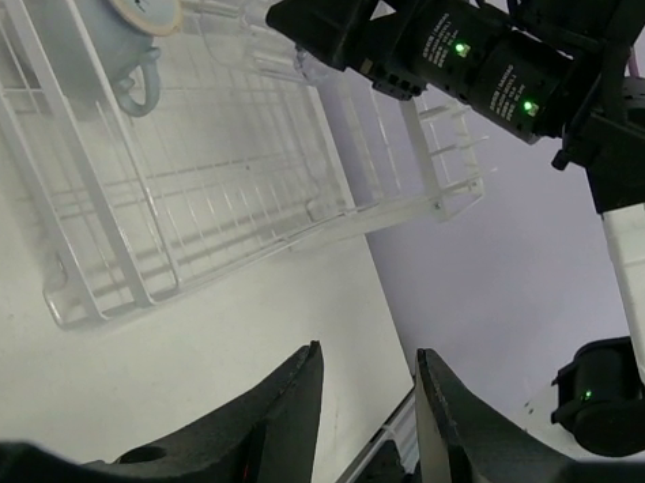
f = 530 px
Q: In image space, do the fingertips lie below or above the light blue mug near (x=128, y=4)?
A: below
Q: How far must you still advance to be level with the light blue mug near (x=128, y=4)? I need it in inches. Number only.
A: 11.6
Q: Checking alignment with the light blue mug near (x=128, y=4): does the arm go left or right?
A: left
